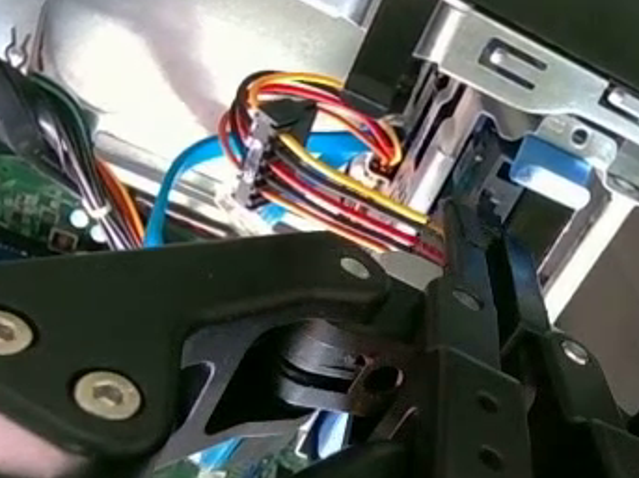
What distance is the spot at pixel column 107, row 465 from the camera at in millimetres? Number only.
71

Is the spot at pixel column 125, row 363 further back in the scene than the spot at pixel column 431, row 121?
No

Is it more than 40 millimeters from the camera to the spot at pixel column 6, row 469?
Yes

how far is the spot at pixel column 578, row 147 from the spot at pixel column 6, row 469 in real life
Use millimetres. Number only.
119

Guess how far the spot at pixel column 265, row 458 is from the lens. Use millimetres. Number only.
367

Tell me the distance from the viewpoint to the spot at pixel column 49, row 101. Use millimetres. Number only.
244

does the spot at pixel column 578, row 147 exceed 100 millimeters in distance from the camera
Yes

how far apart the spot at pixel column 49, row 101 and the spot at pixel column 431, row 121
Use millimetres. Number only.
121

